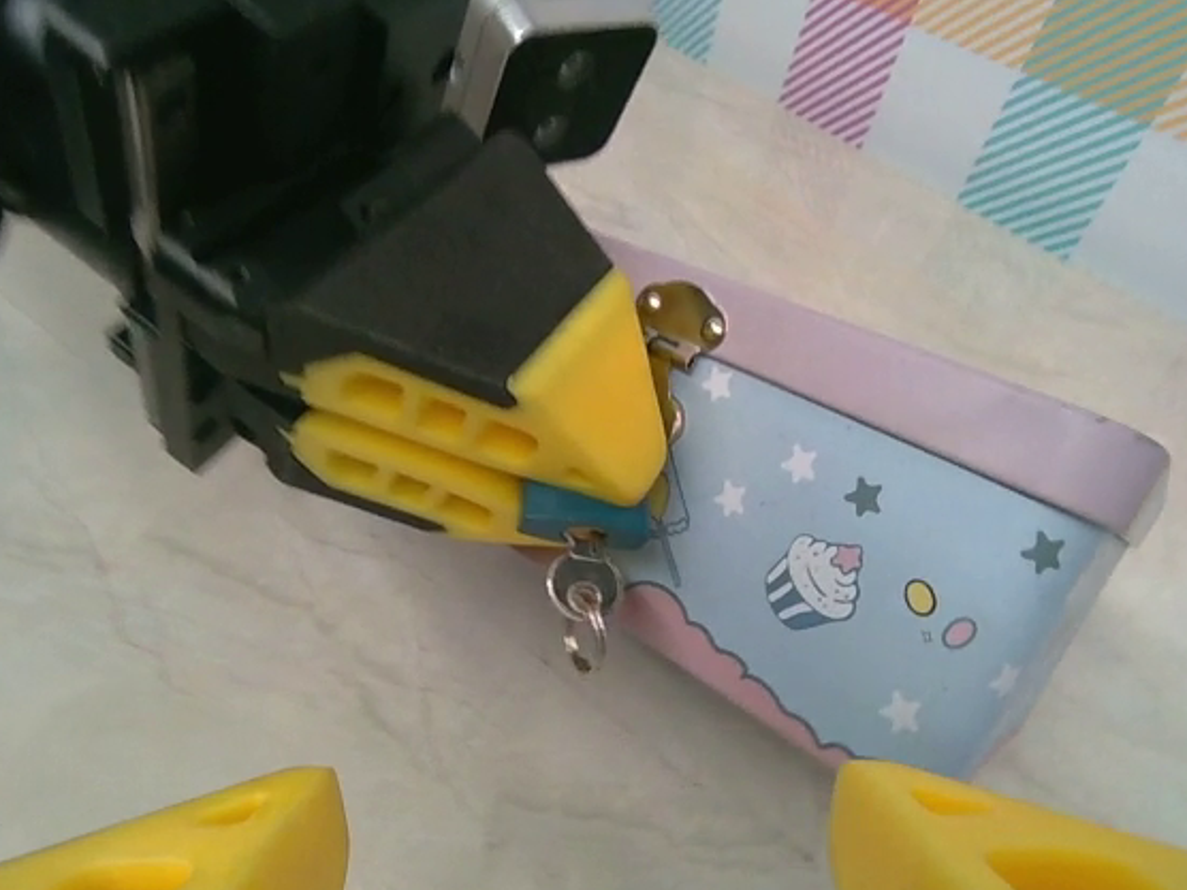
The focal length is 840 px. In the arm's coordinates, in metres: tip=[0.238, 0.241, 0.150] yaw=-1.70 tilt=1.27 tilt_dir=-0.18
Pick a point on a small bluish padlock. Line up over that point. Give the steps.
Small bluish padlock: at (588, 515)
Going straight down, the gripper lands: below the picture
Error right in the picture ≈ 0.005 m
Error up in the picture ≈ 0.066 m
Picture right, in the arm's axes = (cos(yaw), sin(yaw)) = (cos(-1.70), sin(-1.70)) = (-0.129, -0.992)
Picture up, in the arm's axes = (-sin(yaw), cos(yaw)) = (0.992, -0.129)
Move = error right × picture right + error up × picture up = 0.005 × (-0.129, -0.992) + 0.066 × (0.992, -0.129) = (0.065, -0.013) m
Target = tip + move = (0.238, 0.241) + (0.065, -0.013) = (0.303, 0.228) m
Distance to move = √(0.065² + (-0.013)²) = 0.066 m
Lined up before moving (within 0.02 m)? 0.066 ≥ 0.02, so no
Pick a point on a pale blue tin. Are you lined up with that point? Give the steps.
Pale blue tin: at (904, 555)
Going straight down, the gripper lands: below the picture
Error right in the picture ≈ 0.058 m
Error up in the picture ≈ 0.055 m
Picture right, in the arm's axes = (cos(yaw), sin(yaw)) = (cos(-1.70), sin(-1.70)) = (-0.129, -0.992)
Picture up, in the arm's axes = (-sin(yaw), cos(yaw)) = (0.992, -0.129)
Move = error right × picture right + error up × picture up = 0.058 × (-0.129, -0.992) + 0.055 × (0.992, -0.129) = (0.047, -0.065) m
Target = tip + move = (0.238, 0.241) + (0.047, -0.065) = (0.285, 0.176) m
Distance to move = √(0.047² + (-0.065)²) = 0.080 m
Lined up (within 0.02 m)? 0.080 ≥ 0.02, so no
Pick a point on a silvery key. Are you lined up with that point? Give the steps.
Silvery key: at (581, 587)
Going straight down, the gripper lands: below the picture
Error right in the picture ≈ 0.004 m
Error up in the picture ≈ 0.056 m
Picture right, in the arm's axes = (cos(yaw), sin(yaw)) = (cos(-1.70), sin(-1.70)) = (-0.129, -0.992)
Picture up, in the arm's axes = (-sin(yaw), cos(yaw)) = (0.992, -0.129)
Move = error right × picture right + error up × picture up = 0.004 × (-0.129, -0.992) + 0.056 × (0.992, -0.129) = (0.055, -0.011) m
Target = tip + move = (0.238, 0.241) + (0.055, -0.011) = (0.293, 0.230) m
Distance to move = √(0.055² + (-0.011)²) = 0.056 m
Lined up (within 0.02 m)? 0.056 ≥ 0.02, so no
